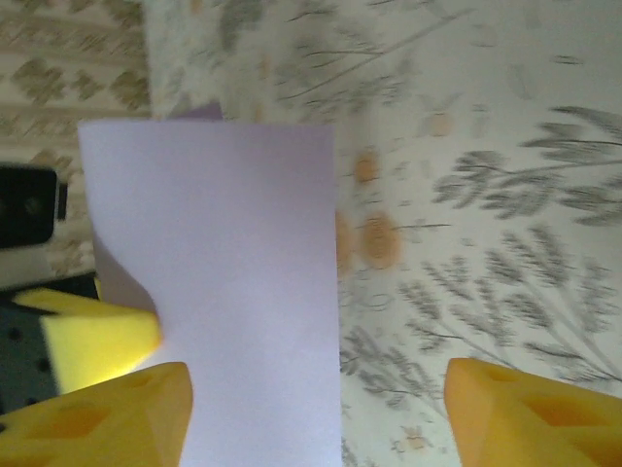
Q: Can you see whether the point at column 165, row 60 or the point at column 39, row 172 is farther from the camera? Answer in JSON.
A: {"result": "point at column 165, row 60"}
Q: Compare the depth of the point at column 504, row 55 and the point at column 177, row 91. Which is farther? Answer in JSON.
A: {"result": "point at column 177, row 91"}
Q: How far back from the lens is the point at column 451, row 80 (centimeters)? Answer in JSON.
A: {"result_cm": 14.6}
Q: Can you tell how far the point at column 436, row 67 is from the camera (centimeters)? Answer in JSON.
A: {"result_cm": 15.2}
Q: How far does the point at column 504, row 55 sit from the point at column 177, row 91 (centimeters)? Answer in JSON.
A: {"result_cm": 44.7}
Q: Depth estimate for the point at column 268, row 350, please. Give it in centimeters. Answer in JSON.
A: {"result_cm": 15.8}
